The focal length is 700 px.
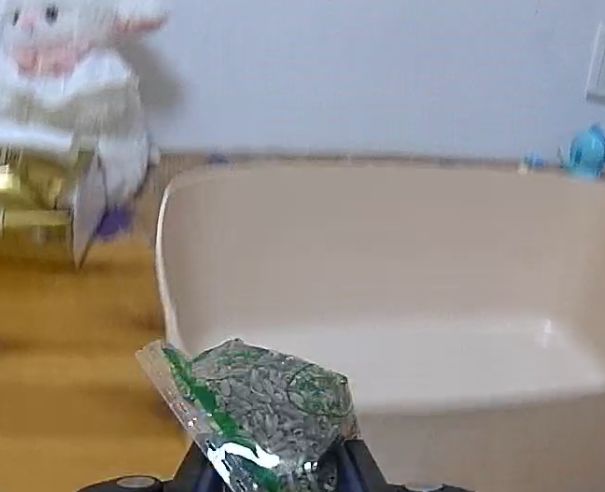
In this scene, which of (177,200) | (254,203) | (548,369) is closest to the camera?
(177,200)

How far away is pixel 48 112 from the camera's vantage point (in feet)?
1.756

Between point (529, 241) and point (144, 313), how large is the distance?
26.5cm

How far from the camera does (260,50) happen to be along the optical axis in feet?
2.245

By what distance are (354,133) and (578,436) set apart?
0.528 meters

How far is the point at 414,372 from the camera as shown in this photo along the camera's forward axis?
425mm

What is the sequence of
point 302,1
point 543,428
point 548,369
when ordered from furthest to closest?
point 302,1, point 548,369, point 543,428

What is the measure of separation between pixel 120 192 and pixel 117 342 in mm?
197

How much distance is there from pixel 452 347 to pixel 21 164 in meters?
0.340

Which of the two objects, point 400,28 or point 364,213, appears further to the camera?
point 400,28

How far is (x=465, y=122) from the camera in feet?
2.495

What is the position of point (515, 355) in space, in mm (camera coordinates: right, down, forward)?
(143, 72, 448)

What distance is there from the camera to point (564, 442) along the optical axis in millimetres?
258

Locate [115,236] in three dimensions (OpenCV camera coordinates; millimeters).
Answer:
(-151, -8, 549)

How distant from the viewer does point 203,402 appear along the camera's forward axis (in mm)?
132

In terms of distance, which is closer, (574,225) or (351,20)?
(574,225)

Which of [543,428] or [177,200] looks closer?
[543,428]

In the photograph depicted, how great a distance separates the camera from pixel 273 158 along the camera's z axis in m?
0.721

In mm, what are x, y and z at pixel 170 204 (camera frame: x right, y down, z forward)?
(-67, -21, 353)

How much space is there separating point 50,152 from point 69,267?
8.9 cm

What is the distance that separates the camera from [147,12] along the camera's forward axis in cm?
56.4

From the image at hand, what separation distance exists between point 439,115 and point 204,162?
0.262m

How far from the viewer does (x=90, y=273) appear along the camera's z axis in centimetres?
50.0
